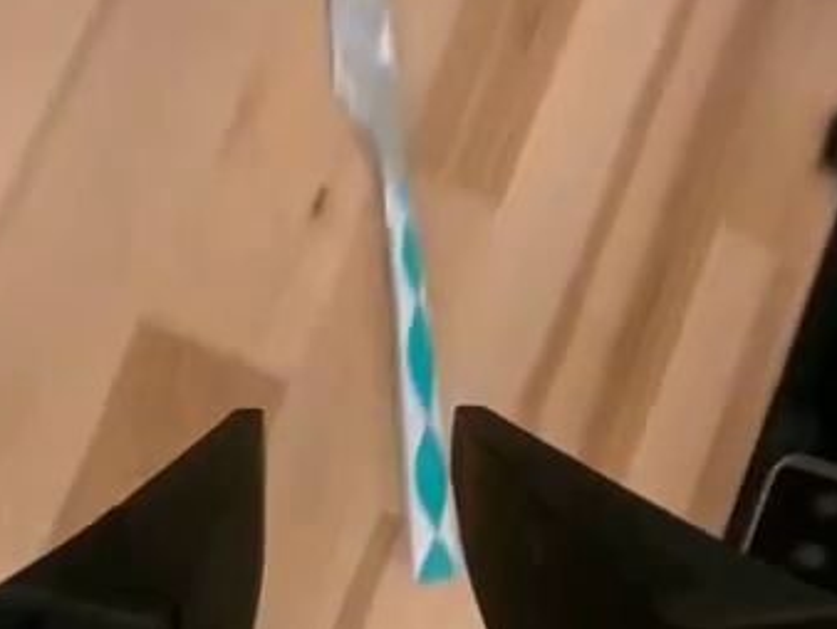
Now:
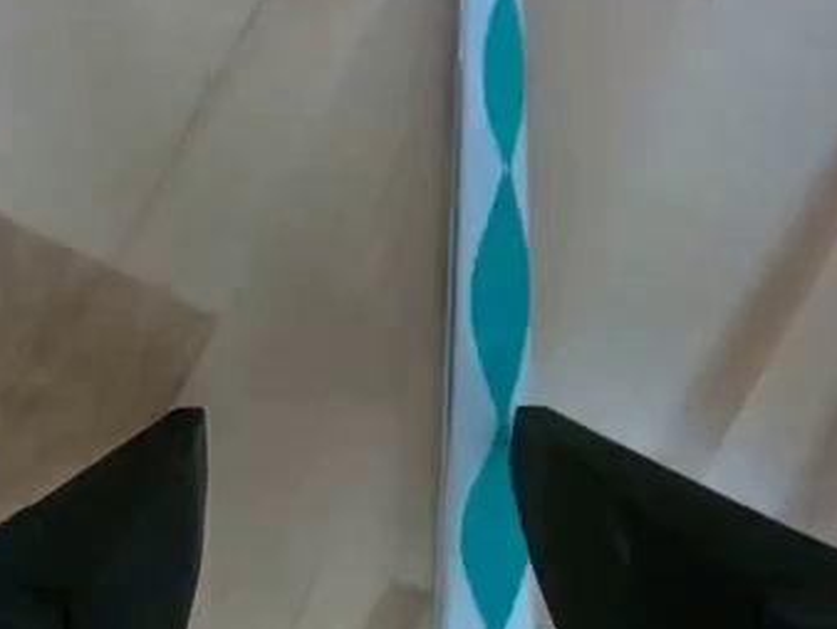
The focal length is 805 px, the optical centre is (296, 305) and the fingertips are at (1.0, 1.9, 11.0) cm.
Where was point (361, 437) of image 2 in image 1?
[357, 435]
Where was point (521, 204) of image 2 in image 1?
[425, 312]
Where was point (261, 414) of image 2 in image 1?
[310, 428]
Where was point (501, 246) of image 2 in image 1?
[418, 331]
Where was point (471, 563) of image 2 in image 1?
[420, 487]
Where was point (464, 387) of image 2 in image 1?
[407, 398]
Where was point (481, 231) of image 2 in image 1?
[408, 326]
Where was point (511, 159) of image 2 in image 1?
[419, 292]
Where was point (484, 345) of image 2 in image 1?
[414, 377]
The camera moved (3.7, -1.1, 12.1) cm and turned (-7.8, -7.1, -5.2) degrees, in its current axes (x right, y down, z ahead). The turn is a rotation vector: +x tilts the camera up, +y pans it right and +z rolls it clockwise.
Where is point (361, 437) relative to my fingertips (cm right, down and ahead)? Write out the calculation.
Same point in image 1: (357, 435)
Lens distortion: small
With the camera's turn undone = (357, 435) rotated by (7.8, 7.1, 5.2) degrees = (450, 335)
Shift in y = 335 − 437 = -102 px
Pixels from centre = 335 − 305 = 30 px
Depth = (focal length × move down − pixels from centre × move ahead) / shift = (805 × (-1.1) − 30 × 12.1) / (-102) = (-885.5 − 363) / (-102) = -1248.5 / (-102) = 12.2 cm
Right of the camera = (x − centre x) × depth / focal length = (361 − 296) × 12.2 / 805 = 1.0 cm
Down from the camera = (y − centre y) × depth / focal length = (437 − 305) × 12.2 / 805 = 2.0 cm
Offset = (right, down, depth) − fingertips = (1.0, 2.0, 12.2) − (1.0, 1.9, 11.0) = (0.0, 0.1, 1.2) cm
Would the fingertips close on that exact spot? maybe
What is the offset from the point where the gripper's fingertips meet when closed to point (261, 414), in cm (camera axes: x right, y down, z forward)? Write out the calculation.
Same point in image 1: (310, 428)
Lens distortion: small
With the camera's turn undone = (310, 428) rotated by (7.8, 7.1, 5.2) degrees = (404, 323)
Shift in x = 404 − 261 = 143 px
Pixels from centre = 404 − 296 = 108 px
Depth = (focal length × move right − pixels from centre × move ahead) / shift = (805 × 3.7 − 108 × 12.1) / 143 = (2978.5 − 1306.8) / 143 = 1671.7 / 143 = 11.7 cm
Right of the camera = (x − centre x) × depth / focal length = (261 − 296) × 11.7 / 805 = -0.5 cm
Down from the camera = (y − centre y) × depth / focal length = (414 − 305) × 11.7 / 805 = 1.6 cm
Offset = (right, down, depth) − fingertips = (-0.5, 1.6, 11.7) − (1.0, 1.9, 11.0) = (-1.5, -0.3, 0.7) cm
Would the fingertips close on that exact spot? maybe
